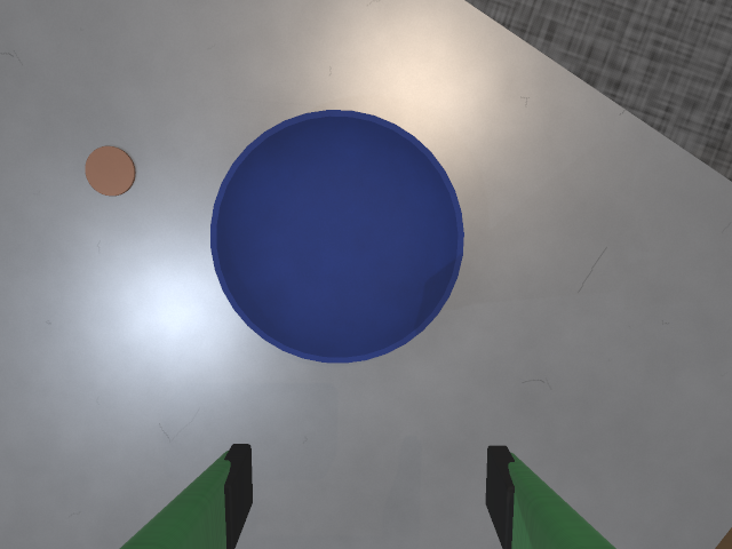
<question>What's the range from the camera to the bowl at pixel (336, 236)? Roughly is fine. Answer in a sentence.</question>
<answer>I'd say 27 cm.</answer>
<question>If I'm looking through this camera, how far away is the coin at pixel (110, 170)? Roughly is fine. Answer in a sentence.</question>
<answer>Its depth is about 27 cm.</answer>
<question>What's the camera's distance to the spot at (723, 519)? Roughly is fine. Tell me briefly.</question>
<answer>Maybe 30 cm.</answer>
<question>For this image, determine the depth of the spot at (74, 268). Roughly is fine. Tell me briefly.</question>
<answer>Roughly 28 cm from the viewpoint.</answer>
<question>Compare the spot at (221, 45) with the spot at (299, 536): which one is closer to the camera? Tell me briefly.</question>
<answer>the spot at (221, 45)</answer>
<question>How far is the coin at pixel (110, 170) located from the spot at (299, 536)? Roughly is fine. Tell me briefly.</question>
<answer>Looks like 23 cm.</answer>
